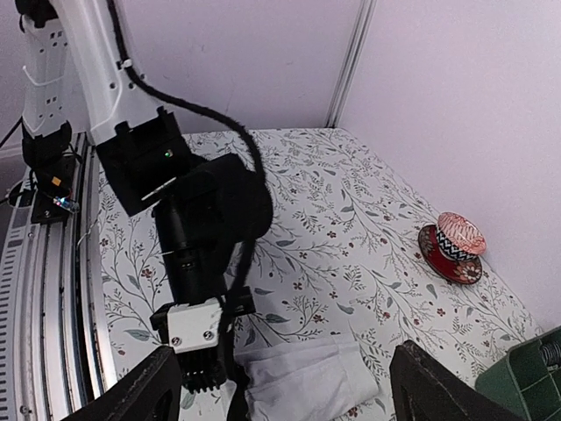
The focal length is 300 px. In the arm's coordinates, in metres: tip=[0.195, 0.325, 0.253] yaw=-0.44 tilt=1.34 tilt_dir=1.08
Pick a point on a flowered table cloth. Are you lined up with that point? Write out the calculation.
Flowered table cloth: pixel (339, 267)
Going straight down, the gripper lands: below the picture
Gap right in the picture ≈ 0.142 m
Gap up in the picture ≈ 0.261 m
Picture right, in the arm's axes = (cos(yaw), sin(yaw)) = (cos(-0.44), sin(-0.44)) = (0.905, -0.426)
Picture up, in the arm's axes = (-sin(yaw), cos(yaw)) = (0.426, 0.905)
Move = gap right × picture right + gap up × picture up = 0.142 × (0.905, -0.426) + 0.261 × (0.426, 0.905) = (0.240, 0.176) m
New position = tip + move = (0.195, 0.325) + (0.240, 0.176) = (0.435, 0.501) m
Length of the move = √(0.240² + 0.176²) = 0.298 m
Lined up (within 0.02 m)? 0.298 ≥ 0.02, so no
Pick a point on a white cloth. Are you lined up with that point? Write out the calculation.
White cloth: pixel (310, 381)
Going straight down, the gripper lands: below the picture
Gap right in the picture ≈ 0.079 m
Gap up in the picture ≈ 0.070 m
Picture right, in the arm's axes = (cos(yaw), sin(yaw)) = (cos(-0.44), sin(-0.44)) = (0.905, -0.426)
Picture up, in the arm's axes = (-sin(yaw), cos(yaw)) = (0.426, 0.905)
Move = gap right × picture right + gap up × picture up = 0.079 × (0.905, -0.426) + 0.070 × (0.426, 0.905) = (0.101, 0.030) m
New position = tip + move = (0.195, 0.325) + (0.101, 0.030) = (0.296, 0.355) m
Length of the move = √(0.101² + 0.030²) = 0.105 m
Lined up (within 0.02 m)? 0.105 ≥ 0.02, so no
